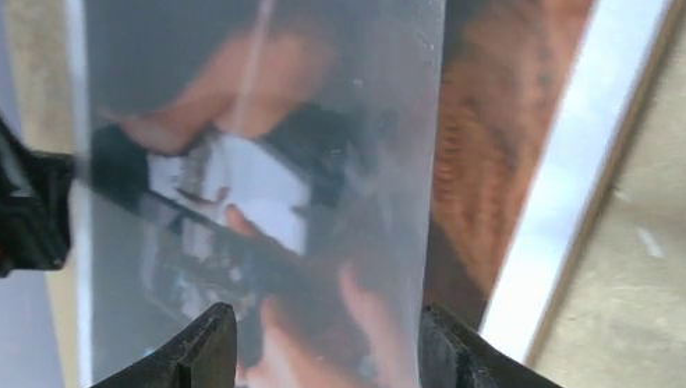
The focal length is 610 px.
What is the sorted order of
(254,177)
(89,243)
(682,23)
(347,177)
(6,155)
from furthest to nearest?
(89,243)
(6,155)
(254,177)
(347,177)
(682,23)

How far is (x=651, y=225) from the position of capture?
0.158 metres

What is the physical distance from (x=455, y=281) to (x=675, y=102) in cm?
8.4

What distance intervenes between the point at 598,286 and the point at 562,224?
0.020 meters

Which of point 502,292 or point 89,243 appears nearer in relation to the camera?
point 502,292

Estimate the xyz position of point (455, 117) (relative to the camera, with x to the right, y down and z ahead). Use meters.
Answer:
(0.034, -0.023, 0.189)

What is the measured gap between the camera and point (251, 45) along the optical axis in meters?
0.244

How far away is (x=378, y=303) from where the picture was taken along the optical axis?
22.6cm

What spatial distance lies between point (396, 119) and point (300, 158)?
0.050 meters

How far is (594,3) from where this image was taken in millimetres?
157

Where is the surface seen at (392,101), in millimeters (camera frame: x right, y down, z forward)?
(16, -30, 203)

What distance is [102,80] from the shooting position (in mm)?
331

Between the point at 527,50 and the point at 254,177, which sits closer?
the point at 527,50

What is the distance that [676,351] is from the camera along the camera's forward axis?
15.9cm

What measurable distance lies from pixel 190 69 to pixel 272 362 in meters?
0.138

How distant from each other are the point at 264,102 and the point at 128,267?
168 mm

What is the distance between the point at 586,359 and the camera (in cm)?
17.6

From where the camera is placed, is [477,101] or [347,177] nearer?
[477,101]

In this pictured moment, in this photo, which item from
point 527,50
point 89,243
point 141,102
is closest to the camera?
point 527,50

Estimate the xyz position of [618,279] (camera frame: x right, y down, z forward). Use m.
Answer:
(0.076, 0.024, 0.166)

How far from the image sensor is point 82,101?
1.154 feet

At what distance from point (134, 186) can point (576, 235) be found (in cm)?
24.3

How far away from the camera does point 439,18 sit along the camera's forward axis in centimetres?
18.6
